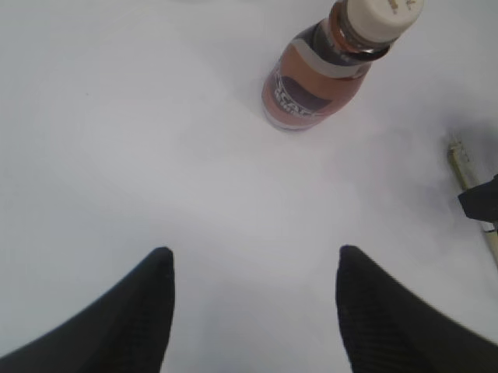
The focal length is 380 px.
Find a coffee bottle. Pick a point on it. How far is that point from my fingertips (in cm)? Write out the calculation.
Where the fingertips would meet: pixel (256, 274), depth ~ 12.0 cm
Coffee bottle: pixel (311, 86), depth ~ 23.4 cm
Forward = object depth - fingertip depth = 23.4 - 12.0 = 11.4 cm
Right of the fingertips ~ 3.6 cm
Down from the fingertips ~ -8.5 cm
Straight-line distance = sqrt(forward**2 + right**2 + down**2) = sqrt(11.4**2 + 3.6**2 + (-8.5)**2) = 14.7 cm
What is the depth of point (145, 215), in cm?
29.3
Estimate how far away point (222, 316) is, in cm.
29.6
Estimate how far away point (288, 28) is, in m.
0.333
